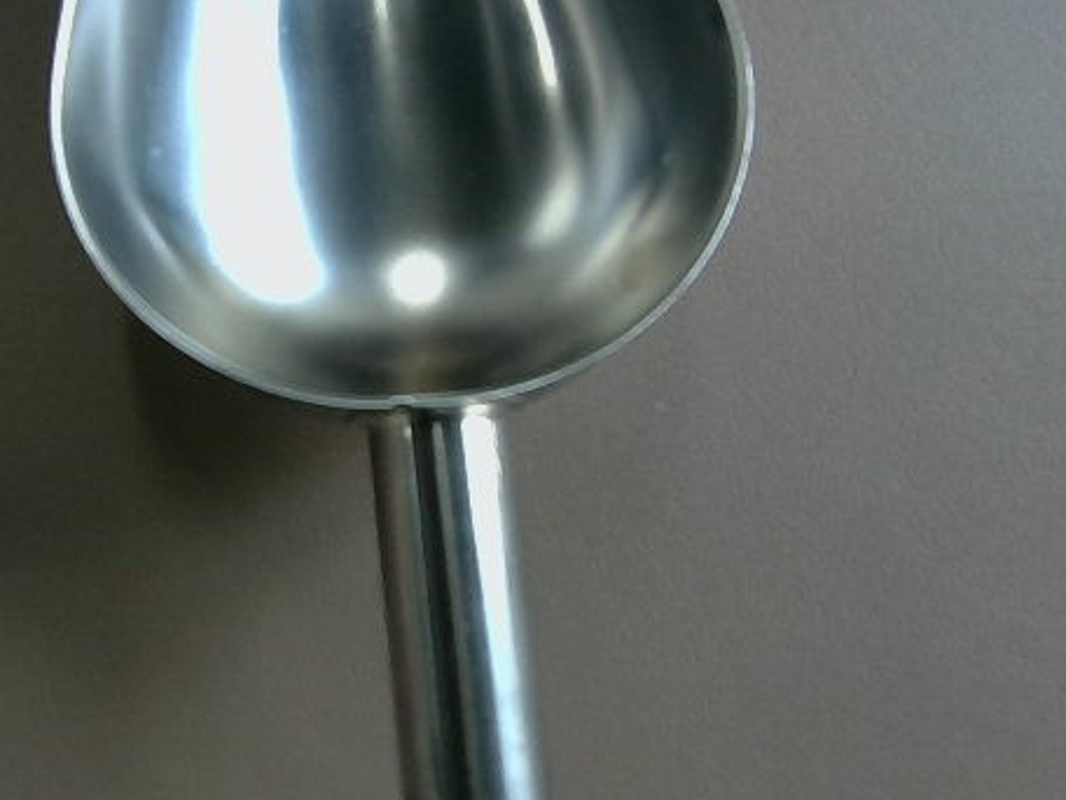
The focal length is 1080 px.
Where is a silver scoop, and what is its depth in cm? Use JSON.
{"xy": [403, 87], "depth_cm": 17.5}
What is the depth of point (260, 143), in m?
0.170
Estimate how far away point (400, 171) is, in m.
0.171
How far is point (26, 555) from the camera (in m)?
0.181
